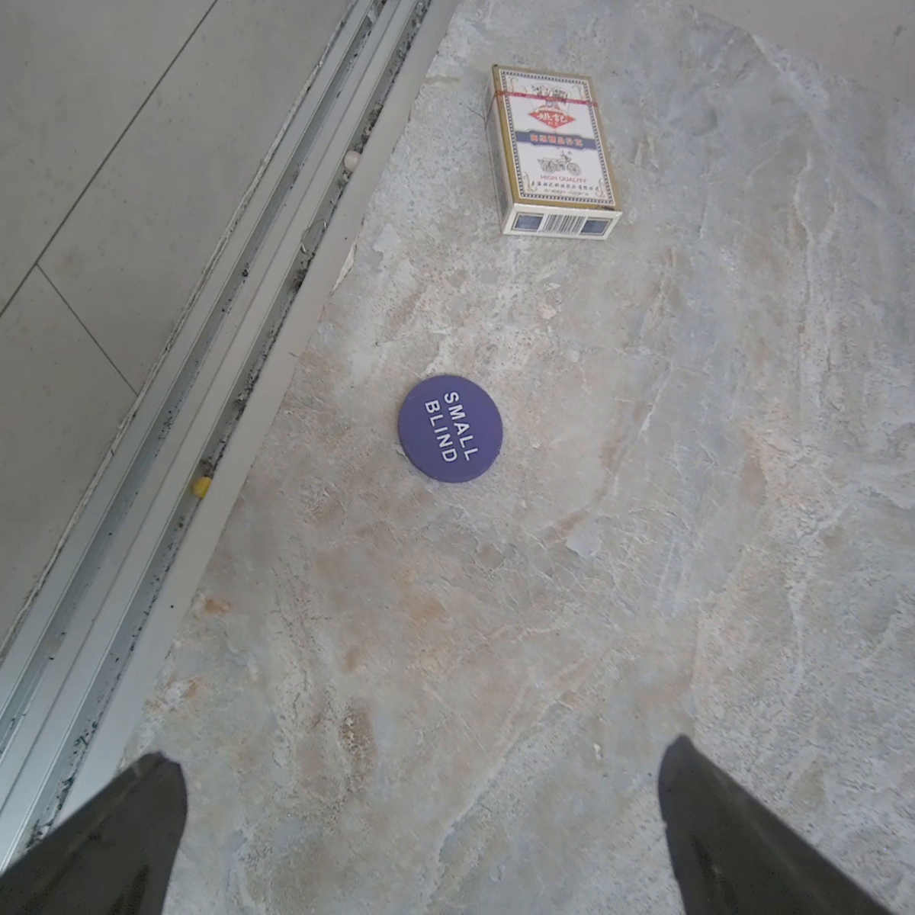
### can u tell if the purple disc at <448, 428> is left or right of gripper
Right.

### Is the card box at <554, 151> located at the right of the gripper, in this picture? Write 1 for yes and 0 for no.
1

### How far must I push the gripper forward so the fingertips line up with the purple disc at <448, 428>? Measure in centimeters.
14.8 centimeters.

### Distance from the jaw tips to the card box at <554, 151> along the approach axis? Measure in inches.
9.7 inches.

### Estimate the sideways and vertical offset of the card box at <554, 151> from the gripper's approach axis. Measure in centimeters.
Right: 6.8 centimeters and up: 11.1 centimeters.

